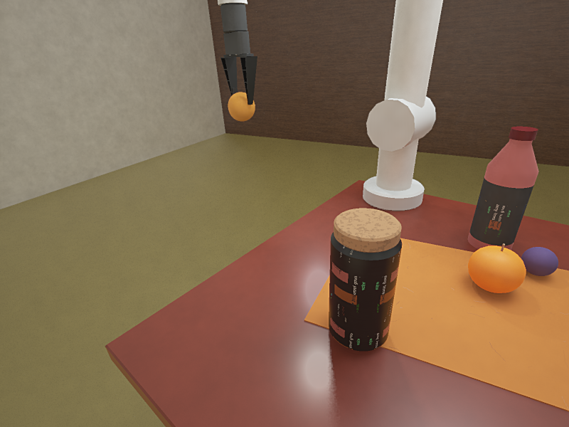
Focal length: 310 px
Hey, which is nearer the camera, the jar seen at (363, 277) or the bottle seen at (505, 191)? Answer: The jar is closer to the camera.
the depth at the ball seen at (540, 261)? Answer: Depth: 40.7 cm.
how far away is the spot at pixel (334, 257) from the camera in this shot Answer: Maybe 29.6 cm.
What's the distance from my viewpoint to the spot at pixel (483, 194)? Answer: Estimated at 46.5 cm.
